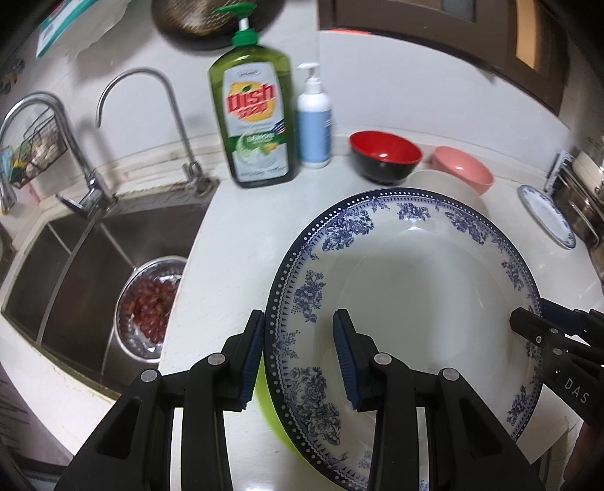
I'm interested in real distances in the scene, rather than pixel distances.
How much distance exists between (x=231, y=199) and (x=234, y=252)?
104 mm

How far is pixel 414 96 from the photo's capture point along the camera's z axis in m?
0.293

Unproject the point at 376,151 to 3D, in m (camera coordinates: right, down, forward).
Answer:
(0.129, -0.176, 0.343)

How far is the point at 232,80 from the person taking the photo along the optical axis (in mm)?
203

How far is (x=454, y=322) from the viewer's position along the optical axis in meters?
0.129

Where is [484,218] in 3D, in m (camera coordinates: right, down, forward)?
(0.155, -0.033, 0.146)

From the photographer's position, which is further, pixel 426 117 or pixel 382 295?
pixel 426 117

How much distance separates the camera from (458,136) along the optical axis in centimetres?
33.7

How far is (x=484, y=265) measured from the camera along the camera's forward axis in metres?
0.141

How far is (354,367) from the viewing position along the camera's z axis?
7.5cm

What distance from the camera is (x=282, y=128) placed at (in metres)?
0.269

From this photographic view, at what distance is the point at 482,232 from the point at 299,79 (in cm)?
33.2

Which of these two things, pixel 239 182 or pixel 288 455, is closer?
pixel 288 455

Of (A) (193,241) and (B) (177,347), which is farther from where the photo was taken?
(A) (193,241)

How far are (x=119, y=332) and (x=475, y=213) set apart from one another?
56.5 cm

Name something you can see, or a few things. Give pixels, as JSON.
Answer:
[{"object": "sink", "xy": [94, 264]}]

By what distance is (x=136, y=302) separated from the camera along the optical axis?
0.384 meters

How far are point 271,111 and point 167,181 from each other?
0.270m
